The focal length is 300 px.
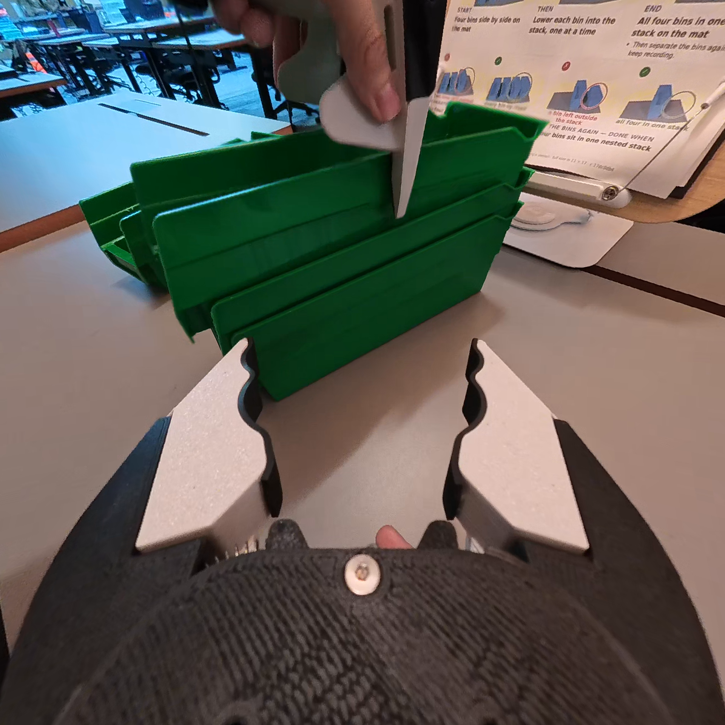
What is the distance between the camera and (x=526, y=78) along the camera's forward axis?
0.30 metres

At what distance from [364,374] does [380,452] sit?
0.263 feet

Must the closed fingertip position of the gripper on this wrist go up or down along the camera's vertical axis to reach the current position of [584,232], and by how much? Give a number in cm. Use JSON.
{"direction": "up", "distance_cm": 16.2}

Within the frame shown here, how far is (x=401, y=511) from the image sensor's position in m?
0.22

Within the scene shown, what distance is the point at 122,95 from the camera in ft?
4.26

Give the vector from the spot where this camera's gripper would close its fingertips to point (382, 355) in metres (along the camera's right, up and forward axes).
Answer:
(0.021, -0.007, 0.159)

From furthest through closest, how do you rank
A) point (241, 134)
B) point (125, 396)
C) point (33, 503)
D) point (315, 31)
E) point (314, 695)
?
point (241, 134), point (125, 396), point (33, 503), point (315, 31), point (314, 695)

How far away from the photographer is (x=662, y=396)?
0.844 ft

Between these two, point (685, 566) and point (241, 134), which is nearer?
point (685, 566)

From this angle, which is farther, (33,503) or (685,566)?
(33,503)

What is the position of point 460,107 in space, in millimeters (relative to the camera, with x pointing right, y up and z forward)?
(88, 229, 273)

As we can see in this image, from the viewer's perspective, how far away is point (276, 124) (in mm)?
792

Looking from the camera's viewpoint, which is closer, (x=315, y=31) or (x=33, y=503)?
(x=315, y=31)

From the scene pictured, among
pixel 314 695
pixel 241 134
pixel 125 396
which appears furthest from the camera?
pixel 241 134

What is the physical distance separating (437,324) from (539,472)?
274 millimetres

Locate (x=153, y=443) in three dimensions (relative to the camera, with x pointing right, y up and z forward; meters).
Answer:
(-0.053, -0.021, 0.077)

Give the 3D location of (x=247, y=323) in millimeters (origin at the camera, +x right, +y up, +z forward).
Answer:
(-74, 25, 196)

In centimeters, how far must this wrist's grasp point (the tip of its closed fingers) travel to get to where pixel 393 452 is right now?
13.0

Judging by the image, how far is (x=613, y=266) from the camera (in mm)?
370

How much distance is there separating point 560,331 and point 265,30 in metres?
0.33

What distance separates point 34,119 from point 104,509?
1811 mm

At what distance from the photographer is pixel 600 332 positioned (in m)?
0.31

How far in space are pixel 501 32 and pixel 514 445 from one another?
434 millimetres

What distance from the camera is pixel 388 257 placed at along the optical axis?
0.757ft

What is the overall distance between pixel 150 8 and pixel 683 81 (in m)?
6.65

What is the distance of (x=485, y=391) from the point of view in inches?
3.76

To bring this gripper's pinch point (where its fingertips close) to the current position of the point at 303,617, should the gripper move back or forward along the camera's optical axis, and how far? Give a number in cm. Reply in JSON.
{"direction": "back", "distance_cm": 10.8}
